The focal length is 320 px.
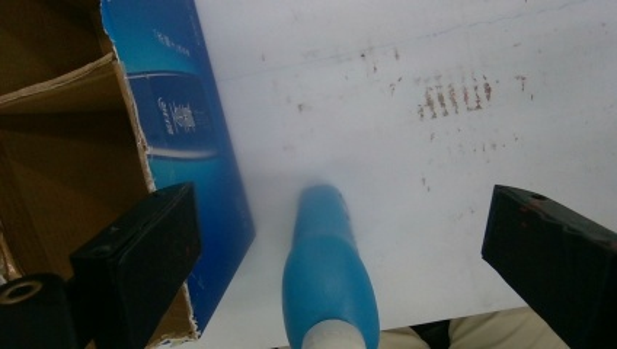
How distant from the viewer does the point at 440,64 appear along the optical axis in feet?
0.997

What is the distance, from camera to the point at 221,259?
8.92 inches

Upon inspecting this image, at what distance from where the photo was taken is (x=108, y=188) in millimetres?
262

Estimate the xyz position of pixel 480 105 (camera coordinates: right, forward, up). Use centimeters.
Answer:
(17.3, 31.1, 6.9)

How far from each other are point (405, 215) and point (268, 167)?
0.500 ft

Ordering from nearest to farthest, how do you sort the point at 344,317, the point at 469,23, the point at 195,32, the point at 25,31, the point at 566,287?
the point at 566,287
the point at 344,317
the point at 25,31
the point at 195,32
the point at 469,23

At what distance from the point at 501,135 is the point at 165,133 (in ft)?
1.019

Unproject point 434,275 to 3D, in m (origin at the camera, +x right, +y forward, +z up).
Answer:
(0.141, 0.349, -0.112)

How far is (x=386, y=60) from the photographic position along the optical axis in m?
0.303

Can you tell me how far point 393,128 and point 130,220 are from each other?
0.918ft

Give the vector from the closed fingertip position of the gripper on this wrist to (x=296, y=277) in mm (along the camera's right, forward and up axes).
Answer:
(-17, 62, -50)

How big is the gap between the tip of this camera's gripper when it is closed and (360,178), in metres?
0.217

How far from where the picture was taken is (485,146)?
0.319 meters

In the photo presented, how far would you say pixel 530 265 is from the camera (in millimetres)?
79

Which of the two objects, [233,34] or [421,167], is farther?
[421,167]

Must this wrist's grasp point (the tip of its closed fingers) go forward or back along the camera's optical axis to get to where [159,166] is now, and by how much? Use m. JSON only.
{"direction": "forward", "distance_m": 0.053}

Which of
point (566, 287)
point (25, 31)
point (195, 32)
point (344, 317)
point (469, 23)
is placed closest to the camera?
point (566, 287)

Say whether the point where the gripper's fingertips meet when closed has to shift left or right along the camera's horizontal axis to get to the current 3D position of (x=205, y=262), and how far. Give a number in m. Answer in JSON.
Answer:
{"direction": "left", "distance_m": 0.075}

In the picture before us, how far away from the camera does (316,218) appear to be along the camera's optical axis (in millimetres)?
224

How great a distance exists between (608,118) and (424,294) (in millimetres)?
260

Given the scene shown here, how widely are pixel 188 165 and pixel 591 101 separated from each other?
1.250 feet

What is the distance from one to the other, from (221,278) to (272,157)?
13.7 centimetres

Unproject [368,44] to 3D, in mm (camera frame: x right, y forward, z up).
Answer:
(59, 300, 125)

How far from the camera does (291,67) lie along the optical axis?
0.304 metres

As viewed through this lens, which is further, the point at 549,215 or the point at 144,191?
the point at 144,191

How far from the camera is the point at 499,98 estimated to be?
1.017 feet

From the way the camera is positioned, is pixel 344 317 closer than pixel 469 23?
Yes
